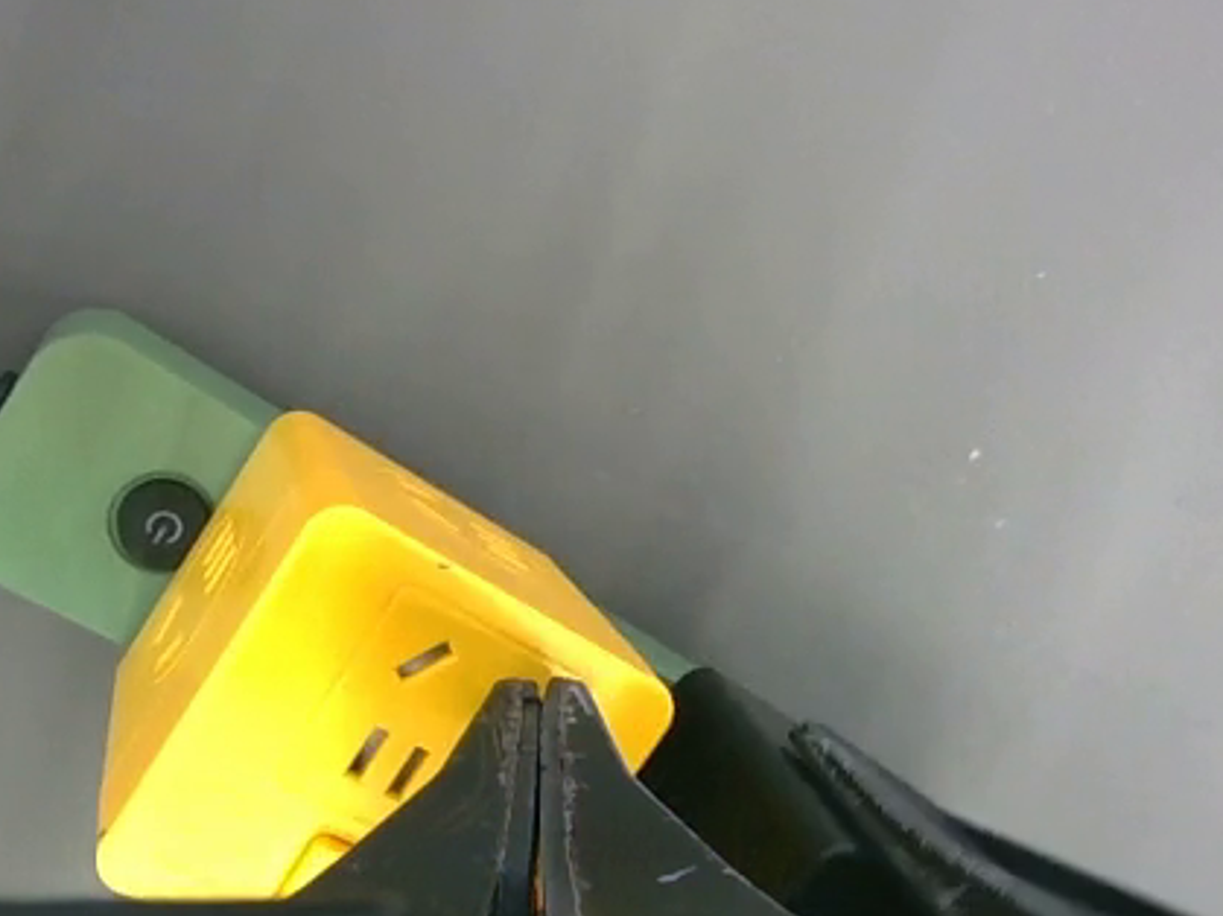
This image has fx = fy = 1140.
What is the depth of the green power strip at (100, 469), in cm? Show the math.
Actual span ≈ 5.1 cm
Edges: (21, 597), (177, 347)
Apparent span = sqrt((177 - 21)^2 + (597 - 347)^2) = 295 px
Distance = focal length * actual span / apparent span = 1140 * 5.1 / 295 = 19.7 cm
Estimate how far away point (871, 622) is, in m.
0.29
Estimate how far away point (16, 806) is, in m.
0.23
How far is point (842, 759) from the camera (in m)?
0.19
